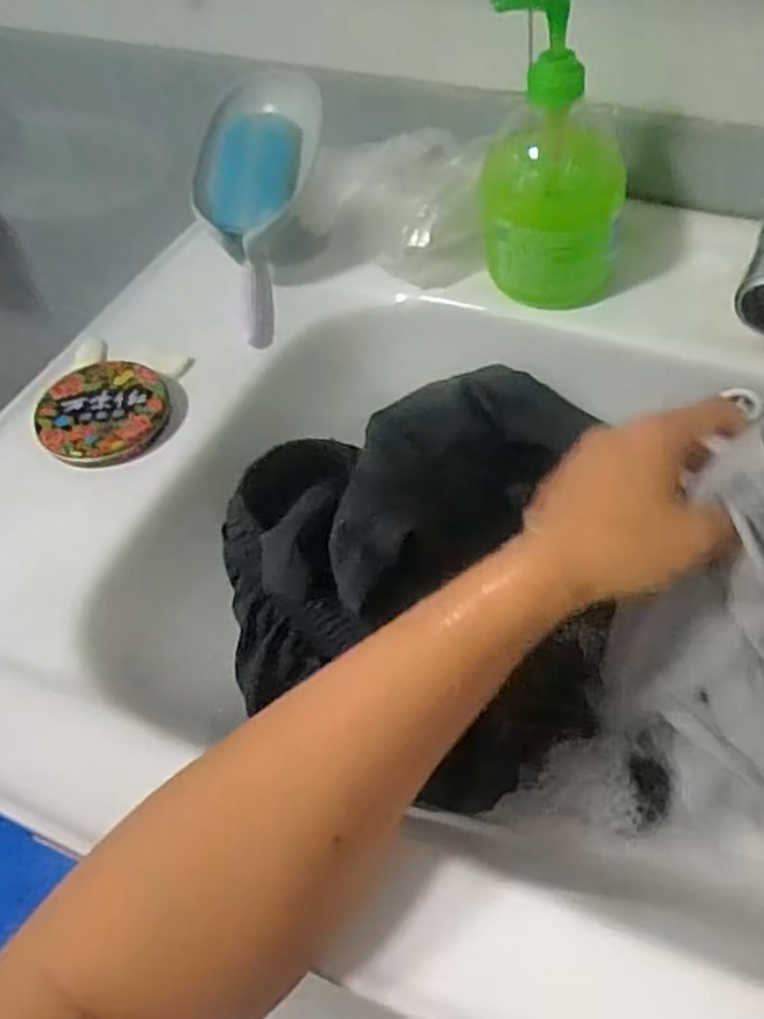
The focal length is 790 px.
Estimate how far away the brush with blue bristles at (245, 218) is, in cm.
50.9
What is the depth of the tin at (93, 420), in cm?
45.6
